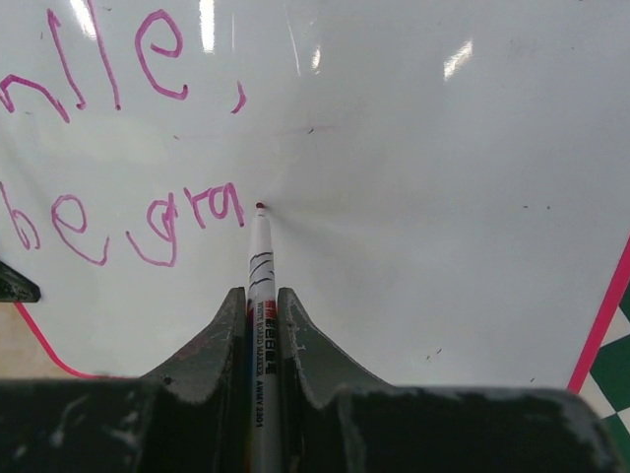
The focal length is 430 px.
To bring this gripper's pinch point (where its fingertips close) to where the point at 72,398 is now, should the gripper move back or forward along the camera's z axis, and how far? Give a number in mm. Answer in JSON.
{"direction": "back", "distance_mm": 116}

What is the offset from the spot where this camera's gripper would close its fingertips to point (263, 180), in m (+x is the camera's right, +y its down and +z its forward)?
(-0.007, -0.047, 0.045)

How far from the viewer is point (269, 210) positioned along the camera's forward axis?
0.202 meters

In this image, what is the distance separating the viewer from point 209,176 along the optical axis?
19.5 cm

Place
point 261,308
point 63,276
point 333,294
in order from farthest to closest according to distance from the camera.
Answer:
1. point 63,276
2. point 333,294
3. point 261,308

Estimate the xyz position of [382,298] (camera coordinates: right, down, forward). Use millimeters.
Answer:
(34, 32, 222)

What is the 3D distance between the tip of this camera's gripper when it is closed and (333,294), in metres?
0.083

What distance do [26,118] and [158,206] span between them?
0.243 feet

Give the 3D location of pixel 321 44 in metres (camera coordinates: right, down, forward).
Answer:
(0.002, -0.070, 0.155)

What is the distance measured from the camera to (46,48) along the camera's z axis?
16.9 centimetres

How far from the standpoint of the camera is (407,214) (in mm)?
192

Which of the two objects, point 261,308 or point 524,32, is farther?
point 524,32

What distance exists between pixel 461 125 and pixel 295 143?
0.213ft

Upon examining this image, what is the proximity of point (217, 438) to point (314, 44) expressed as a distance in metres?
0.142

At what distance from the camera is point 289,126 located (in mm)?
176

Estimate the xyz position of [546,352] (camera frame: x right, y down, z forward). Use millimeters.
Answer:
(119, 60, 229)

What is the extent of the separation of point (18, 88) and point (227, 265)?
0.424 ft

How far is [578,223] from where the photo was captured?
0.183m

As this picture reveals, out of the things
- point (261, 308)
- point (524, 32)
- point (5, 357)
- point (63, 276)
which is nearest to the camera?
point (261, 308)

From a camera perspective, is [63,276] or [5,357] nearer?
[63,276]

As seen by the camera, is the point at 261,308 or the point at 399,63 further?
the point at 399,63

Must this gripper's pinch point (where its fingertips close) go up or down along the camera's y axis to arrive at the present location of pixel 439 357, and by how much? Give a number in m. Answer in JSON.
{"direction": "down", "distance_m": 0.045}

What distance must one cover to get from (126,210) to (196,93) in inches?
3.12

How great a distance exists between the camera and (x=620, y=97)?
153mm

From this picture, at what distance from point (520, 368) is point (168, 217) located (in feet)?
0.669

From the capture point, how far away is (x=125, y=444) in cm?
3.0

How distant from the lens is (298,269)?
0.220 metres
